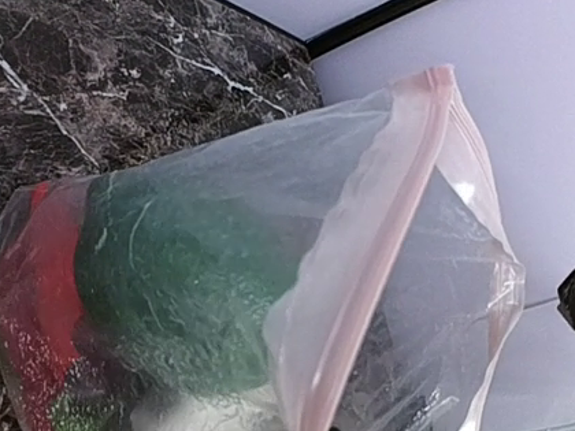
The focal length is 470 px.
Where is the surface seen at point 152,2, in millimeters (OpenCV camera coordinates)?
(-166, -258, 517)

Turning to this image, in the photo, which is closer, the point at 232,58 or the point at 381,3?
the point at 232,58

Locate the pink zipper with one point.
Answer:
(374,222)

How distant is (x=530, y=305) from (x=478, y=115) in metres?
0.350

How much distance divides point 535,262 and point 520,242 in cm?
4.3

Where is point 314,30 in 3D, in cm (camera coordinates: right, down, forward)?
(5.1, -36.5, 88.1)

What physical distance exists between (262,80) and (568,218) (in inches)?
21.83

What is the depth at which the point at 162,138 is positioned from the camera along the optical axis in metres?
0.474

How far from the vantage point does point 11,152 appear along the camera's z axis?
32.3cm

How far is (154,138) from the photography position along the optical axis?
1.518ft

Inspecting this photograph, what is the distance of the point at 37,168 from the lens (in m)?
0.340

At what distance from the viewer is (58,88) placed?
0.375 m

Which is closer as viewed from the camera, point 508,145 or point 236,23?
point 236,23

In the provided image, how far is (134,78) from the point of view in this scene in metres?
0.462

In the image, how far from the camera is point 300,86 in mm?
785

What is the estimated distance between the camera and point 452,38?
795 millimetres

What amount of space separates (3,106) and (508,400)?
2.876 feet

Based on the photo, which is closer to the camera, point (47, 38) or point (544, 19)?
point (47, 38)
